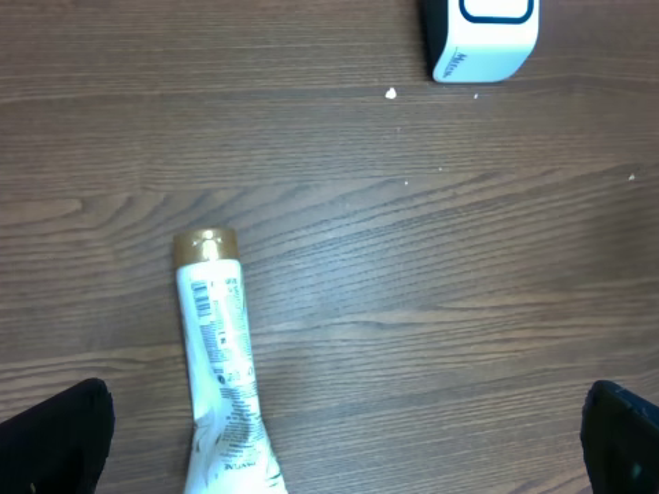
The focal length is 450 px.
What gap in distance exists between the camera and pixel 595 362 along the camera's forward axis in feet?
1.357

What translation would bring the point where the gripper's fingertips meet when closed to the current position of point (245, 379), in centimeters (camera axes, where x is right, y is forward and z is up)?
(-6.2, 22.6, -6.1)

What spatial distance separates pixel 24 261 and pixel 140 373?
0.410 feet

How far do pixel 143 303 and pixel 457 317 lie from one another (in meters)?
0.267

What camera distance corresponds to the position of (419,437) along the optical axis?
37.4 centimetres

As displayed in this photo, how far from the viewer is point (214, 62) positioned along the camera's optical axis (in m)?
0.402

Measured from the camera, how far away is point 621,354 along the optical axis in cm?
42.0

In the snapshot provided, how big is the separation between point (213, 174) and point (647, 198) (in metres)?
0.441

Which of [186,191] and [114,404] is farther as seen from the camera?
[186,191]

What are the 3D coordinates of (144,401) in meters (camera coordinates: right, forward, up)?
(-0.141, 0.344, -0.118)

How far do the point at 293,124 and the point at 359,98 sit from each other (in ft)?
0.227

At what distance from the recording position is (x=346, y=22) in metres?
0.432

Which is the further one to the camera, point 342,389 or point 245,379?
point 342,389

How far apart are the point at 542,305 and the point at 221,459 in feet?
1.018

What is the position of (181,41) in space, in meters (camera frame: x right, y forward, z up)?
(-0.132, 0.400, 0.183)

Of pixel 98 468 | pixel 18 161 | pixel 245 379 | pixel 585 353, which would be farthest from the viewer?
pixel 585 353

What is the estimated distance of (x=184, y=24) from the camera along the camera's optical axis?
0.404m

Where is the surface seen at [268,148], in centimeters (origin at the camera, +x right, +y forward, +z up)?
(-5.4, 39.7, 8.7)

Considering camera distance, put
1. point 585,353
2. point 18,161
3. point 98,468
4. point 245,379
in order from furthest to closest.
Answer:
point 585,353 > point 18,161 > point 245,379 > point 98,468

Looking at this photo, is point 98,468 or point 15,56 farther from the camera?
point 15,56

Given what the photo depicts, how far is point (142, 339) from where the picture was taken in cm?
35.1

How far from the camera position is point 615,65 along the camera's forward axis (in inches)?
18.98

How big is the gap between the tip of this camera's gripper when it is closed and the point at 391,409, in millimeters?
302

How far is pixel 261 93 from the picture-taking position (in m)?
0.405

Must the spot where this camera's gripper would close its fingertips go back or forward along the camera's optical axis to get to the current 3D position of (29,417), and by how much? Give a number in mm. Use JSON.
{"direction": "back", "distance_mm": 19}

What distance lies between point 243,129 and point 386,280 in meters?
0.183

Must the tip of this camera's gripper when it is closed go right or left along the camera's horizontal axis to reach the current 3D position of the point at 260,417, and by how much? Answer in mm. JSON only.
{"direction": "left", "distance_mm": 52}
